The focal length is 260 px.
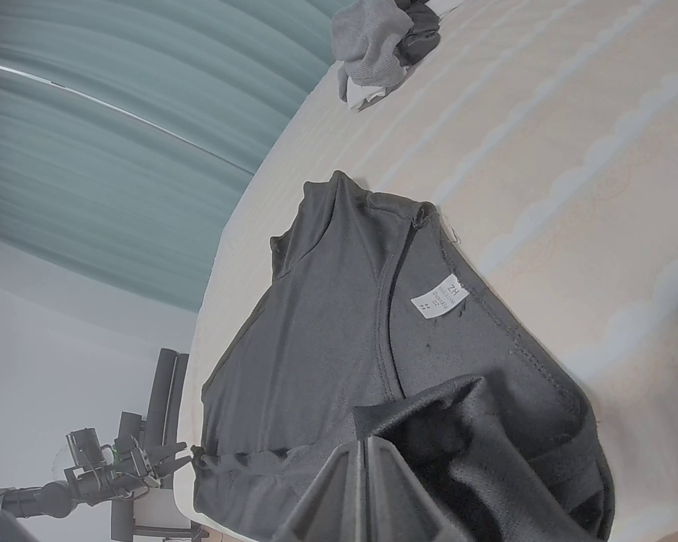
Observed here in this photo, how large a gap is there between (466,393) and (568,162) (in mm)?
141

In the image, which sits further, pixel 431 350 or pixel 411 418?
pixel 431 350

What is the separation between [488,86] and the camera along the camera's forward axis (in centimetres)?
19.0

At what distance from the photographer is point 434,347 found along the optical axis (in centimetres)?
14.2

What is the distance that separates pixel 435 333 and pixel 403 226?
0.289 feet

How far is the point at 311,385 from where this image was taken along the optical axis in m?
0.224

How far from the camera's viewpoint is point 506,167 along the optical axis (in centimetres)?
15.0

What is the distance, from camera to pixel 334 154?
1.385 feet

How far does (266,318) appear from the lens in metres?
0.373

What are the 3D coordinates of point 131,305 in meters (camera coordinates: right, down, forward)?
(-1.983, 0.267, 2.130)

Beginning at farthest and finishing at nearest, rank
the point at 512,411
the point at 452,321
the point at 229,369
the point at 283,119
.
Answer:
the point at 283,119 > the point at 229,369 > the point at 452,321 > the point at 512,411

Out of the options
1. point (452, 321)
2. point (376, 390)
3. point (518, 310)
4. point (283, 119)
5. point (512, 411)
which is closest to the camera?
point (512, 411)

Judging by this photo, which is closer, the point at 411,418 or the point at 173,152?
the point at 411,418

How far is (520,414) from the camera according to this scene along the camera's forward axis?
8.7cm

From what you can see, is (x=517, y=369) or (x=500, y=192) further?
(x=500, y=192)

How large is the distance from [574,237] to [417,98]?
0.853 ft

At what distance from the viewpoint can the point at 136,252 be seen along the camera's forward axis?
6.434 feet

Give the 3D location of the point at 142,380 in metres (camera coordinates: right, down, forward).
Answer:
(-1.717, 0.875, 1.831)

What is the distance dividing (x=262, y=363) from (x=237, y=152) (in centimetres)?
162.9

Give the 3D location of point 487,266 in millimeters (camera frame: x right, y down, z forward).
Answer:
(85, -4, 138)

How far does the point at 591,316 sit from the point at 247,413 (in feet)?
1.254

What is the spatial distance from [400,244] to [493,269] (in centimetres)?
7.5

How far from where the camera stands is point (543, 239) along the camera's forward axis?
11.5 cm
